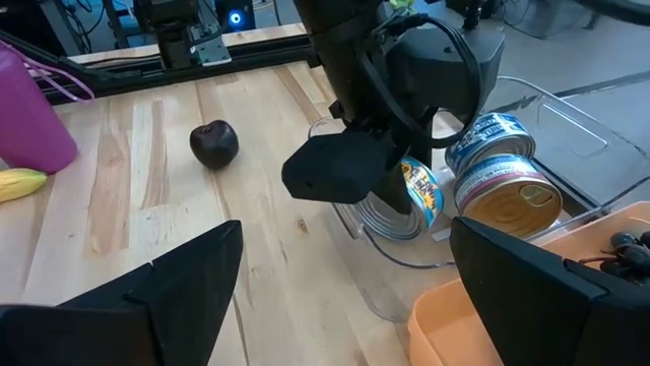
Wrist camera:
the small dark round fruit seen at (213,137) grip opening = 5.4 cm.
